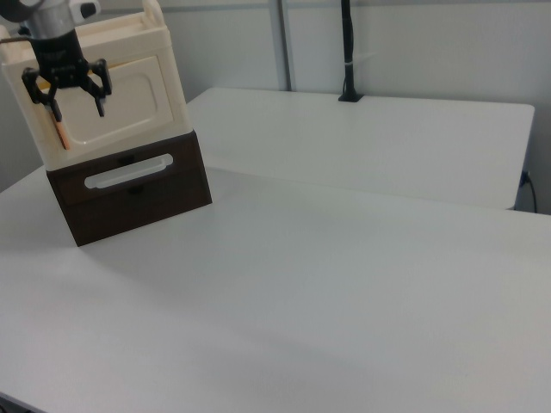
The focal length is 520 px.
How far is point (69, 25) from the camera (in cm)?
84.7
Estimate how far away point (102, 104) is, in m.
0.970
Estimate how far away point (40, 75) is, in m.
0.909
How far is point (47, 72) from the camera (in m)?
0.906
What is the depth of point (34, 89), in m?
0.921
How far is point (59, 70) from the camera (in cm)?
90.8
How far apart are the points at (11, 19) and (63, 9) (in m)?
0.113
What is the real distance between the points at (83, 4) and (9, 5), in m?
0.171
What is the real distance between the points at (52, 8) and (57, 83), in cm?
14.4
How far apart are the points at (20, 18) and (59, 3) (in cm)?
9.5
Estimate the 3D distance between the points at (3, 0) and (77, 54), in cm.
19.0
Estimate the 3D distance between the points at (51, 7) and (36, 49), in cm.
8.5
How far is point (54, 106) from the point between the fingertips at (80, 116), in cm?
5.0
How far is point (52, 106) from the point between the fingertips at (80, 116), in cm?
5.4
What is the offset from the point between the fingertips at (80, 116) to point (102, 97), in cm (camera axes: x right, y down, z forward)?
4.9, -3.0, -2.6
